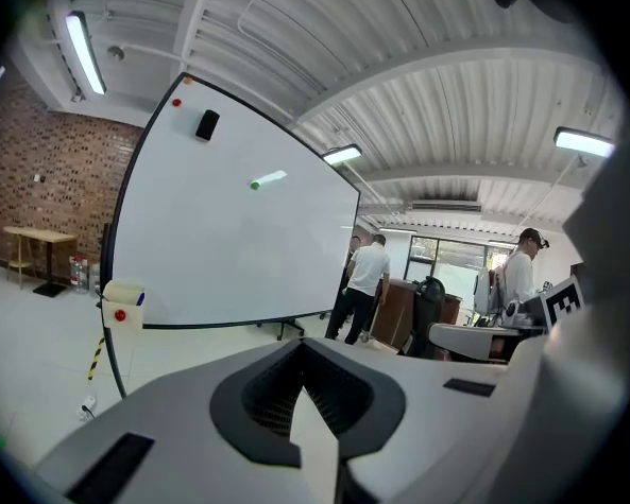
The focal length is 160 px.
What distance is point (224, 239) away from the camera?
53.6cm

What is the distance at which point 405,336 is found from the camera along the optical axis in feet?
6.229

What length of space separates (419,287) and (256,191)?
1431 millimetres

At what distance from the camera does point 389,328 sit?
2.096m

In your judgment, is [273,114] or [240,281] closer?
[240,281]

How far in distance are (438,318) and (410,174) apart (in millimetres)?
2353

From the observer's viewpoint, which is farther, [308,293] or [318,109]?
[318,109]

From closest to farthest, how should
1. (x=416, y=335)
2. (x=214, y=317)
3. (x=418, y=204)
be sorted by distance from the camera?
(x=214, y=317) → (x=416, y=335) → (x=418, y=204)

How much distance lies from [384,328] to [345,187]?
6.867ft

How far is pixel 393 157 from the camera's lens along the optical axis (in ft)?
7.496

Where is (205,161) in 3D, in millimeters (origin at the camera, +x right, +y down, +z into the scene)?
(-367, -313, 439)

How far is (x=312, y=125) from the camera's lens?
1985 mm

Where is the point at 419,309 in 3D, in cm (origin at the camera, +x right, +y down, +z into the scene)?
(93.4, 50.3, 125.6)

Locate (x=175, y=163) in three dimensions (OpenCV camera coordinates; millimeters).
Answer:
(-435, -286, 370)

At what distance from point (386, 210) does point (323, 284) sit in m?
3.798

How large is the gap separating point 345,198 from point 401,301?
176.0cm

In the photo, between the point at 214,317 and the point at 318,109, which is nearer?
the point at 214,317

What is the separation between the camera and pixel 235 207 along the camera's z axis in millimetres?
548

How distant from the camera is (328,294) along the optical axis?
1.069 metres

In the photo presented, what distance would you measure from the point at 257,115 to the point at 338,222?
731 millimetres

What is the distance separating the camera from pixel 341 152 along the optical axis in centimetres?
186.2

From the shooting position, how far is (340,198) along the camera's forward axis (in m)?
1.010

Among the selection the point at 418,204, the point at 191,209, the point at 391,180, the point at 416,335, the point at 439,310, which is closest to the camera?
the point at 191,209
